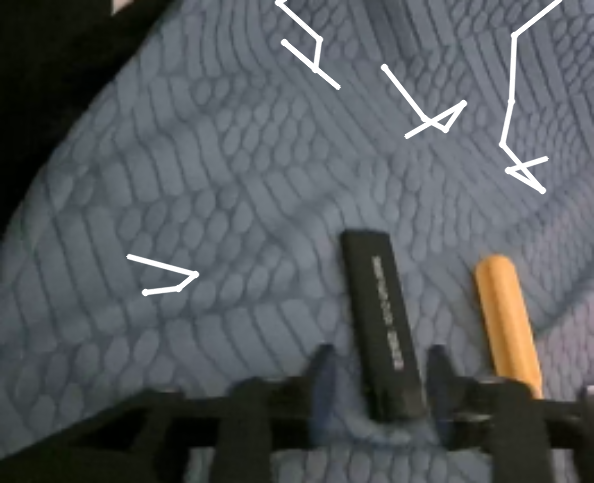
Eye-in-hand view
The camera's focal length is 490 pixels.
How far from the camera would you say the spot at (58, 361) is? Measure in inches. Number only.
5.8
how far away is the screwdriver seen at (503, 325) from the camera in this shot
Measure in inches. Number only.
8.4
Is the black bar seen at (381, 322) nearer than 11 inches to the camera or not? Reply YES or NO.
YES
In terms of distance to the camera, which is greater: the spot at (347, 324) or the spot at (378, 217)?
spot at (378, 217)
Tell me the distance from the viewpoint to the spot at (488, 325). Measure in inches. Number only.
8.6
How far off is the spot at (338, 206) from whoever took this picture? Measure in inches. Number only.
8.8
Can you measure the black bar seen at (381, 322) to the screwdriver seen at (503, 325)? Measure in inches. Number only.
2.6
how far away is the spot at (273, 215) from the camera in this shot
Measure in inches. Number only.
8.2
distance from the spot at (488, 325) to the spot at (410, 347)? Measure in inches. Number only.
2.0
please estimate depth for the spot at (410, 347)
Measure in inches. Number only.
7.6
